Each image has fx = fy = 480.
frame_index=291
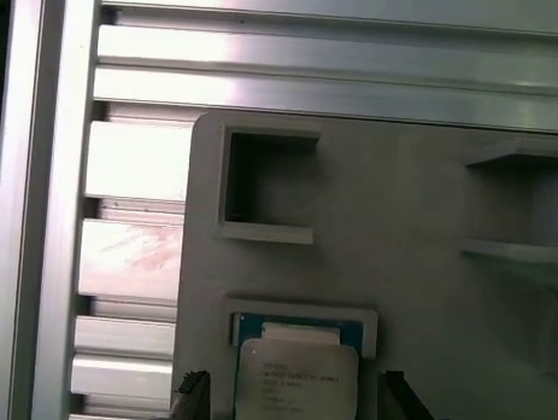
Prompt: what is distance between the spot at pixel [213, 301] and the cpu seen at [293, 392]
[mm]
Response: 44 millimetres.

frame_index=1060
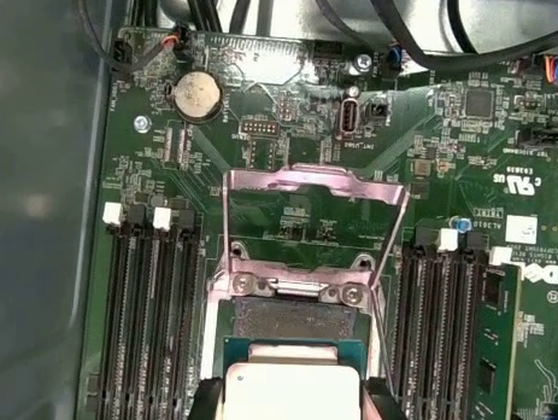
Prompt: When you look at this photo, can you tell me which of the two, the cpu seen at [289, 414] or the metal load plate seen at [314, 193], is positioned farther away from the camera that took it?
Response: The metal load plate.

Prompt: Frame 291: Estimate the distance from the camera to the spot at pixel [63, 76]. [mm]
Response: 192 millimetres.

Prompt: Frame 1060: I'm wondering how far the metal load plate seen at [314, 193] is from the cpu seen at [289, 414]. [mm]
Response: 93 millimetres.

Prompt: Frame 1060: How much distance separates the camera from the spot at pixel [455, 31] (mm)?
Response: 217 millimetres.

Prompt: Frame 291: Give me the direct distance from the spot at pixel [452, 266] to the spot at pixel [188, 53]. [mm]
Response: 135 millimetres.

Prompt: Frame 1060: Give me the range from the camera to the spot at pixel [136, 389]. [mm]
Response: 205 millimetres.

